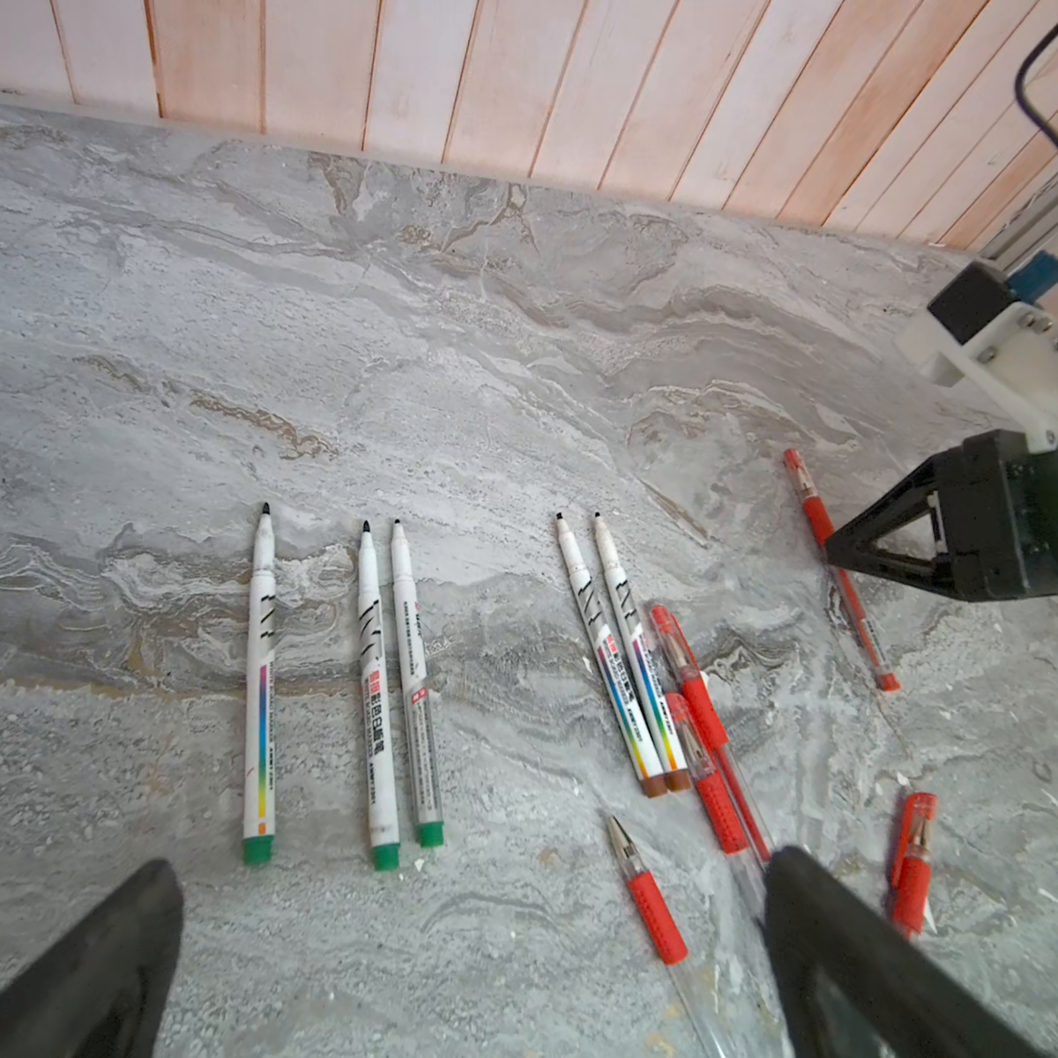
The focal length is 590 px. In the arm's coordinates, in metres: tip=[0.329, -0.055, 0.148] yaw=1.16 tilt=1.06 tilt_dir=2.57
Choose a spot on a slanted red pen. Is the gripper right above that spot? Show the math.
Slanted red pen: pixel (791, 457)
Spot straight below the gripper: (368, 913)
Offset right in the picture ≈ 0.251 m
Offset up in the picture ≈ 0.242 m
Picture right, in the arm's axes = (cos(yaw), sin(yaw)) = (cos(1.16), sin(1.16)) = (0.399, 0.917)
Picture up, in the arm's axes = (-sin(yaw), cos(yaw)) = (-0.917, 0.399)
Move = offset right * picture right + offset up * picture up = 0.251 * (0.399, 0.917) + 0.242 * (-0.917, 0.399) = (-0.122, 0.327) m
New position = tip + move = (0.329, -0.055) + (-0.122, 0.327) = (0.207, 0.272) m
Length of the move = sqrt((-0.122)^2 + 0.327^2) = 0.349 m
Lined up (within 0.02 m)? 0.349 >= 0.02, so no
